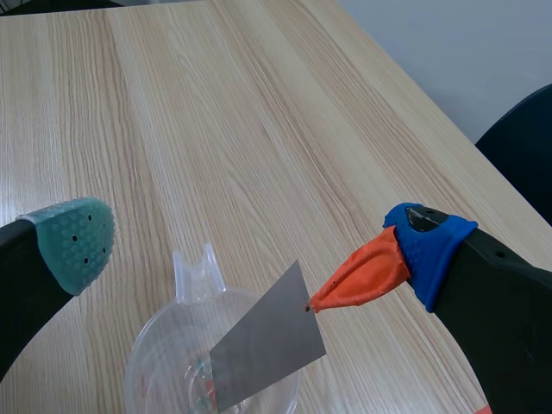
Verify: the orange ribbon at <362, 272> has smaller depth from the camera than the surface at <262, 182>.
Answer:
Yes
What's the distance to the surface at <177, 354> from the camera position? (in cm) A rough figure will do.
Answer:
25 cm
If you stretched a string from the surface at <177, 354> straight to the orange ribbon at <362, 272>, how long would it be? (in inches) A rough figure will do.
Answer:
8 in
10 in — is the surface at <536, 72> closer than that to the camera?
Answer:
No
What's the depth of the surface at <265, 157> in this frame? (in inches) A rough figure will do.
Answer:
15 in
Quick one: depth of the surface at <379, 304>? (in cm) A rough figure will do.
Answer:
31 cm
